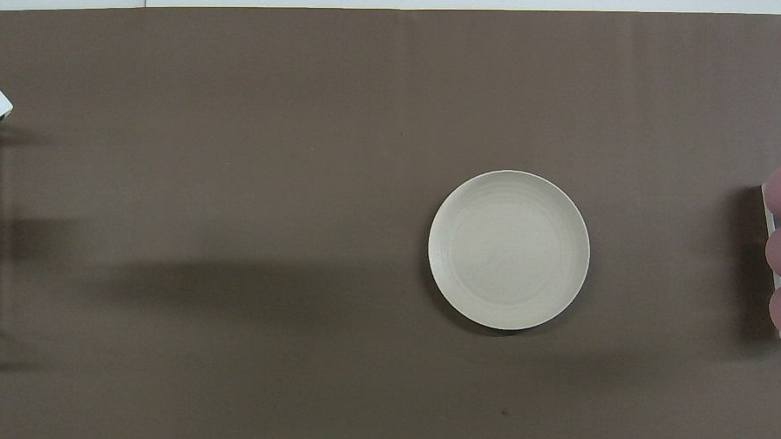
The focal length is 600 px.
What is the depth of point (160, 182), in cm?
87.2
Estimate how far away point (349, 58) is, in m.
0.891
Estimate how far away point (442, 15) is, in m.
0.891
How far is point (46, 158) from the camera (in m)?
0.877
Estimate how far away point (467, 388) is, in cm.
83.8
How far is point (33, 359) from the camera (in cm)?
84.1
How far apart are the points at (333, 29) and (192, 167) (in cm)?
29.5
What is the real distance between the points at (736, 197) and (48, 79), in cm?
102.8
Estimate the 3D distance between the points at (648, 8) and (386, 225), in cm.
51.4
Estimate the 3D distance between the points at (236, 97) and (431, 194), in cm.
32.3
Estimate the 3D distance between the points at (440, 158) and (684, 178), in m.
0.359
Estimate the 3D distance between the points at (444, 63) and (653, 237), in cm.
39.8
